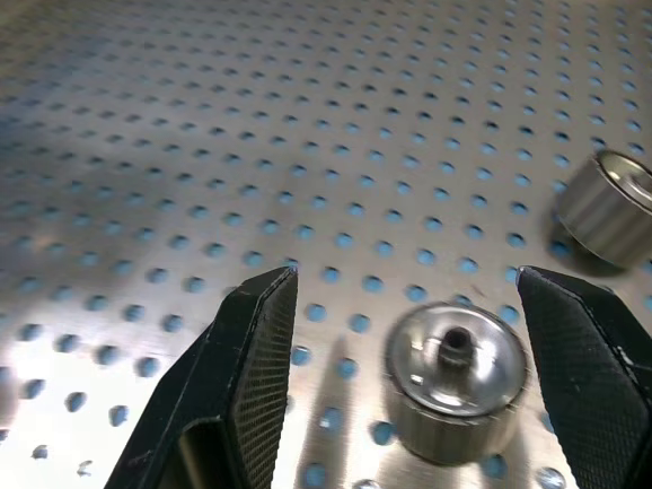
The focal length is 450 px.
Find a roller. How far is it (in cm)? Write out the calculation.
Location: (456, 377)
Endpoints: (446, 303), (472, 461)
Apparent size = sqrt((472 - 446)^2 + (461 - 303)^2) = 160 px
True size: about 4.5 cm
Distance = focal length * true size / apparent size = 450 * 4.5 / 160 = 12.7 cm
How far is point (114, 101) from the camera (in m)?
0.251
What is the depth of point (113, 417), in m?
0.142
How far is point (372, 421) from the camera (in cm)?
13.7
